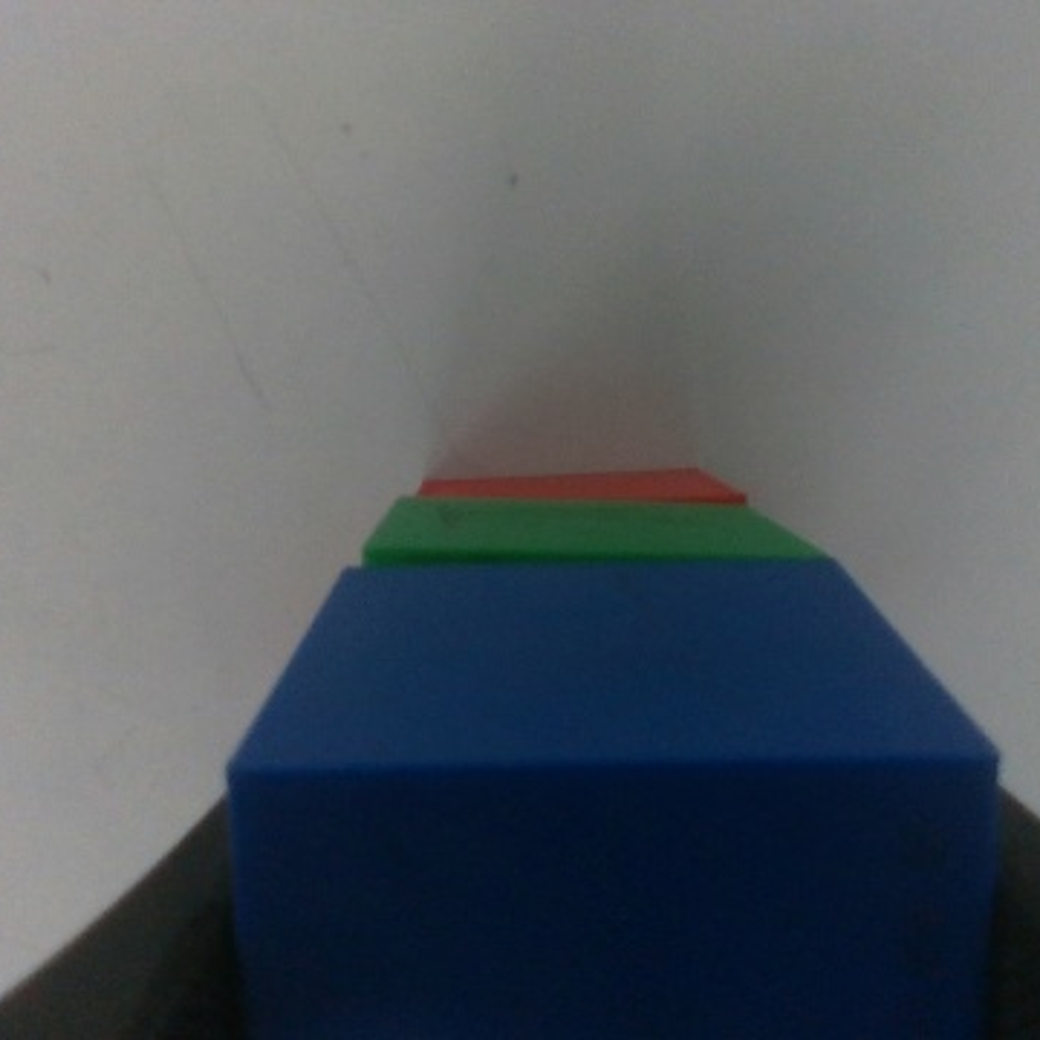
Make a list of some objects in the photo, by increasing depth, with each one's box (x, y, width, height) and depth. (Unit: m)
green block: [364, 497, 459, 69], 0.192 m
red block: [419, 468, 326, 38], 0.227 m

